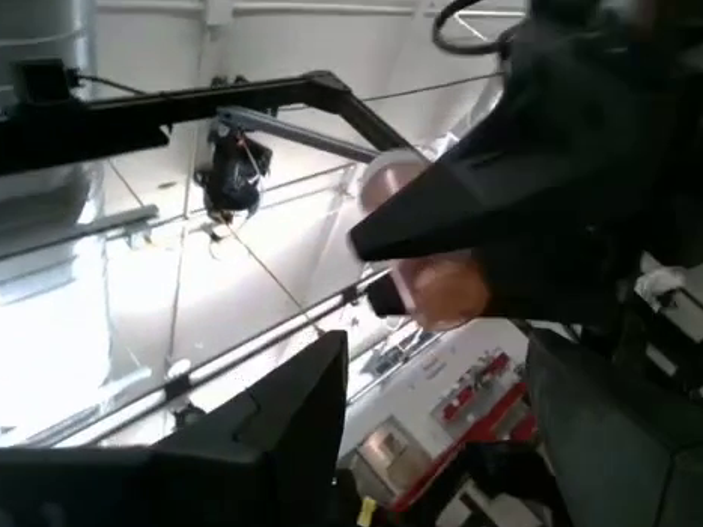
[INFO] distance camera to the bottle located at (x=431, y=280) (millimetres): 134
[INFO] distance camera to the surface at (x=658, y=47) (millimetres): 107
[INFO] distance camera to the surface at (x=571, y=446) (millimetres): 79
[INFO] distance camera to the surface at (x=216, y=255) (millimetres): 2850
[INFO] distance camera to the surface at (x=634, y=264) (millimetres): 149
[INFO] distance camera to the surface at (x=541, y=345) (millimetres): 94
